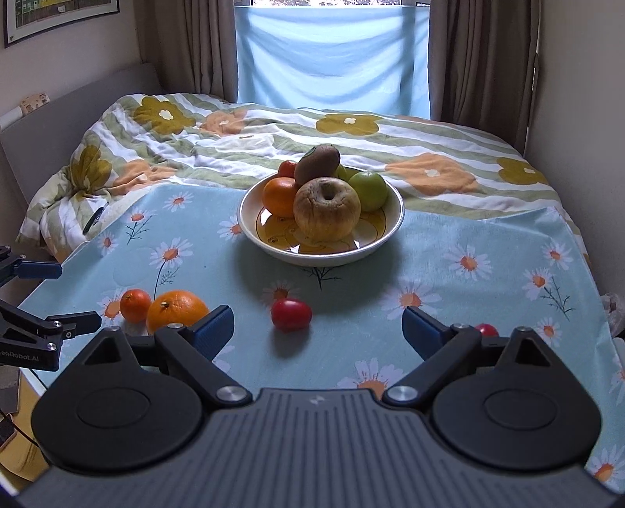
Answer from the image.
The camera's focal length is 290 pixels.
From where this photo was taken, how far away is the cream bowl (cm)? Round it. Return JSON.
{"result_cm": 30}

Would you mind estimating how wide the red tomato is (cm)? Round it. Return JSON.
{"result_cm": 4}

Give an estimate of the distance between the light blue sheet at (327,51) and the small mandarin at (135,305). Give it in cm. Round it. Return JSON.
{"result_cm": 157}

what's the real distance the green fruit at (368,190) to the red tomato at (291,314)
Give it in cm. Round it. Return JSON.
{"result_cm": 18}

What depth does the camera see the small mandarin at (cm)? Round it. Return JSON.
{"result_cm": 24}

